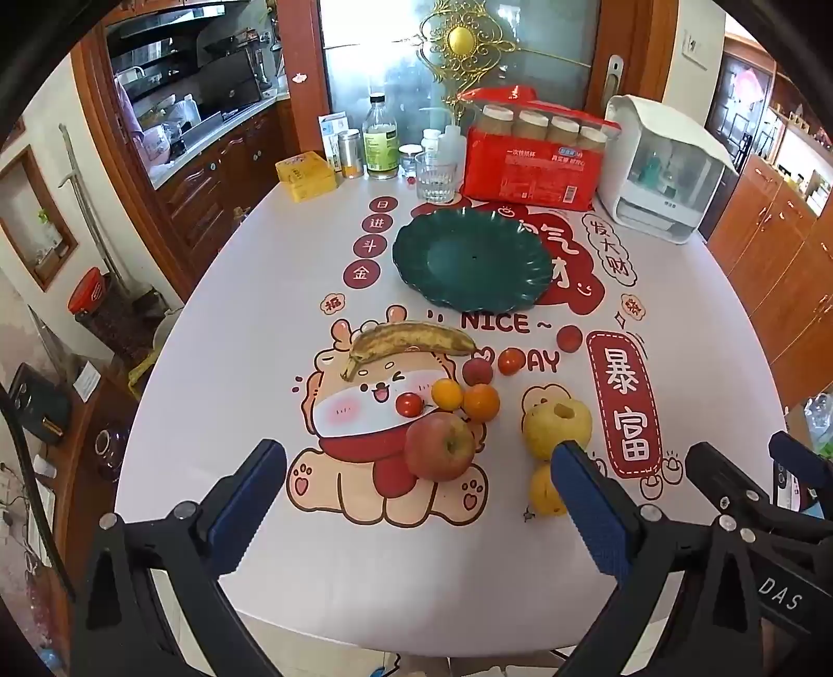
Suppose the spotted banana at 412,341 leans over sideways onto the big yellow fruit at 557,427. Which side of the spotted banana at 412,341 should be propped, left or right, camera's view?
right

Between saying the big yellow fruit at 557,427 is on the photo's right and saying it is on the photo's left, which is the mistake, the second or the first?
the second

